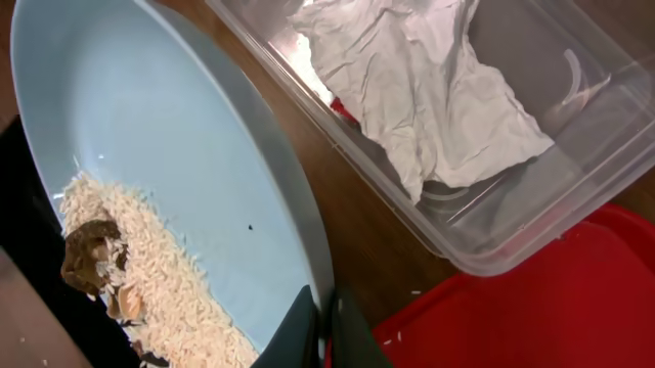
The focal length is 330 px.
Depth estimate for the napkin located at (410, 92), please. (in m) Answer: Approximately 0.232 meters
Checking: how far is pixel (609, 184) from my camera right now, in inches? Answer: Approximately 8.9 inches
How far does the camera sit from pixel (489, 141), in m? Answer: Approximately 0.233 meters
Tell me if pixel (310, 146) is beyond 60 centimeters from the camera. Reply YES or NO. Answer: NO
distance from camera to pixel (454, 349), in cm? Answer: Approximately 25.1 centimeters
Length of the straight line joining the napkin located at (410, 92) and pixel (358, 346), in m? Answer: Approximately 0.203 meters
